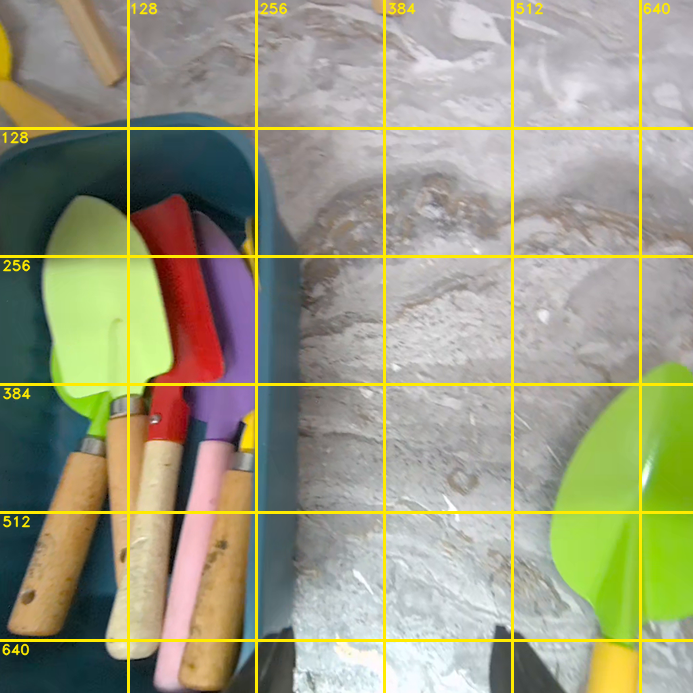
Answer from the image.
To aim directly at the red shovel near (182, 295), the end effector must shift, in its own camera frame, up.
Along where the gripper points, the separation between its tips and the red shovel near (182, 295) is 17 cm.
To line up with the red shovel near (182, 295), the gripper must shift left.
